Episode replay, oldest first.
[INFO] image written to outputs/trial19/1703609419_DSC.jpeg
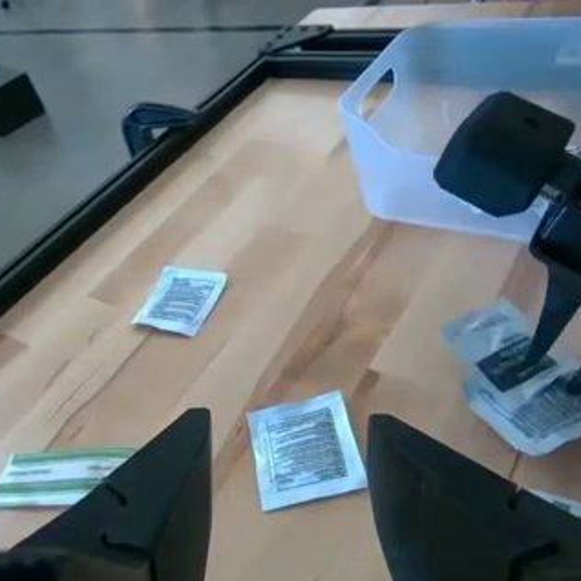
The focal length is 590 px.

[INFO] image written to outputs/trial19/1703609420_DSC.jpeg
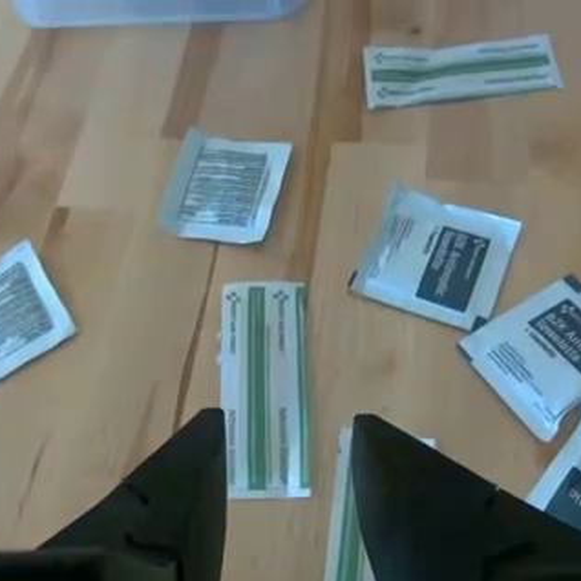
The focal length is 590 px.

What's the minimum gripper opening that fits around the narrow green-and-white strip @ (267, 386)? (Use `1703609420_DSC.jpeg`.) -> 1.3 in
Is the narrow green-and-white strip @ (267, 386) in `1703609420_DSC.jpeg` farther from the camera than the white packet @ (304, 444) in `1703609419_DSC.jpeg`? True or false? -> False
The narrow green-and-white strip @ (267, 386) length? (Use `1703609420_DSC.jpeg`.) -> 3.5 in
